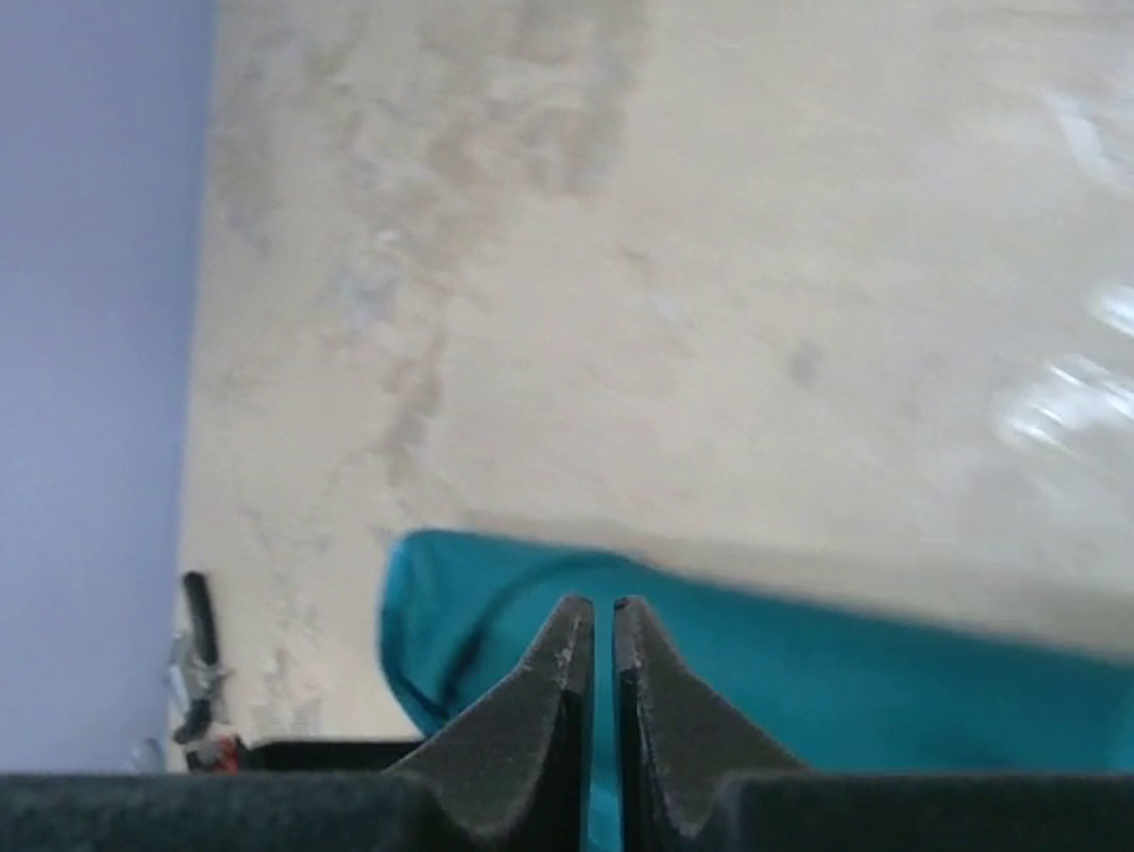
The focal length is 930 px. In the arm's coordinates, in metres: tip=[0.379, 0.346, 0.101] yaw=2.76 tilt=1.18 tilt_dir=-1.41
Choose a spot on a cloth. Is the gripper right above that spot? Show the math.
Cloth: at (878, 693)
Spot straight below the gripper: (908, 592)
Offset right in the picture ≈ 0.007 m (measured parallel to the ground, though from here the point appears left of the landing spot)
Offset up in the picture ≈ -0.019 m
Picture right, in the arm's axes = (cos(yaw), sin(yaw)) = (cos(2.76), sin(2.76)) = (-0.928, 0.372)
Picture up, in the arm's axes = (-sin(yaw), cos(yaw)) = (-0.372, -0.928)
Move = offset right · picture right + offset up · picture up = 0.007 · (-0.928, 0.372) + (-0.019) · (-0.372, -0.928) = (0.001, 0.020) m
Target = tip + move = (0.379, 0.346) + (0.001, 0.020) = (0.380, 0.366) m
Length of the move = √(0.001² + 0.020²) = 0.02002 m
Lined up (within 0.02 m)? 0.02002 ≥ 0.02, so no
